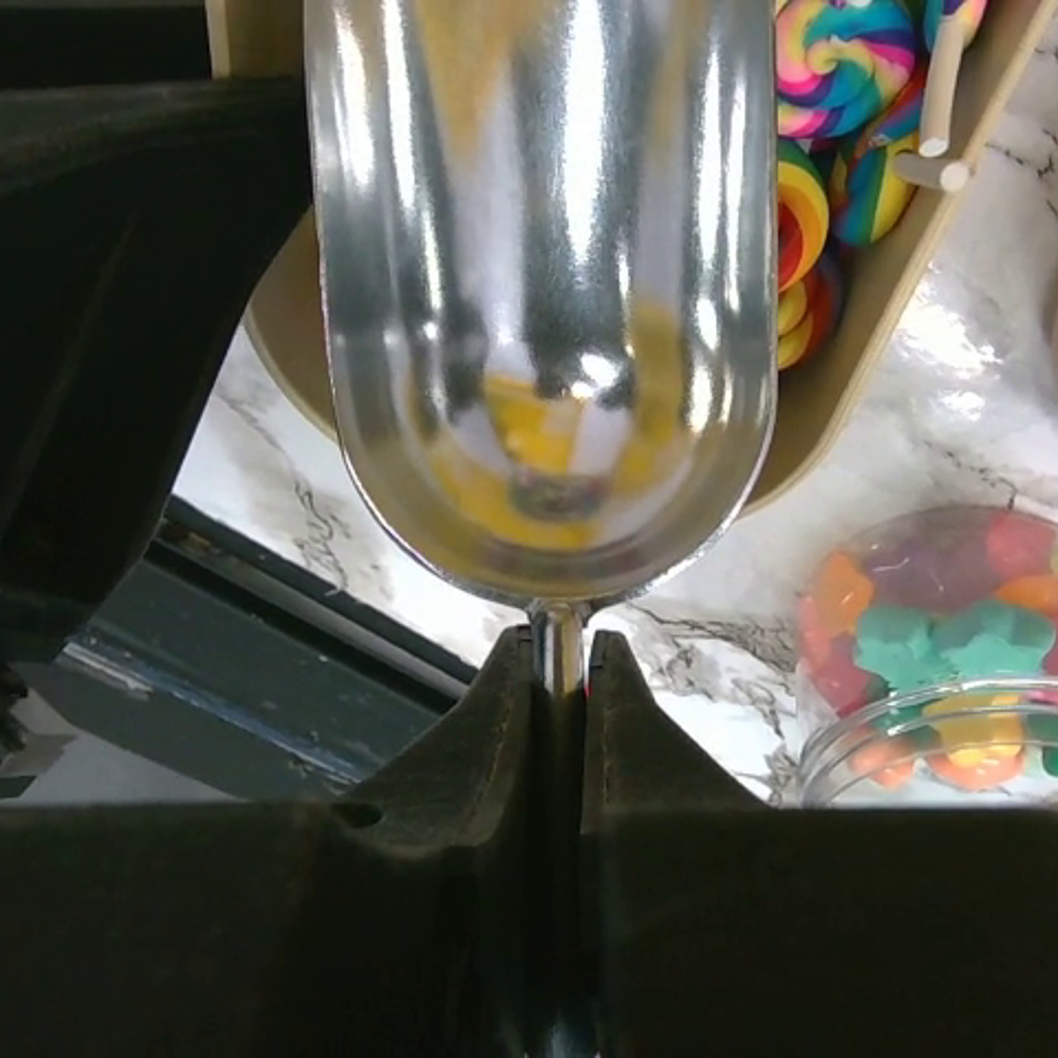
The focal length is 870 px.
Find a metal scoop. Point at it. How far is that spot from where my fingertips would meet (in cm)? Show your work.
Where the fingertips would meet: at (572, 648), depth ≈ 14.9 cm
Metal scoop: at (545, 170), depth ≈ 10.2 cm
Forward = object depth - fingertip depth = 10.2 - 14.9 = -4.7 cm
Right of the fingertips ≈ -0.1 cm
Down from the fingertips ≈ -6.2 cm
Straight-line distance = √(forward² + right² + down²) = √((-4.7)² + (-0.1)² + (-6.2)²) = 7.8 cm
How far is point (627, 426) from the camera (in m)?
0.112
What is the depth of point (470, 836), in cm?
6.3
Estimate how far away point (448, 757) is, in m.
0.089
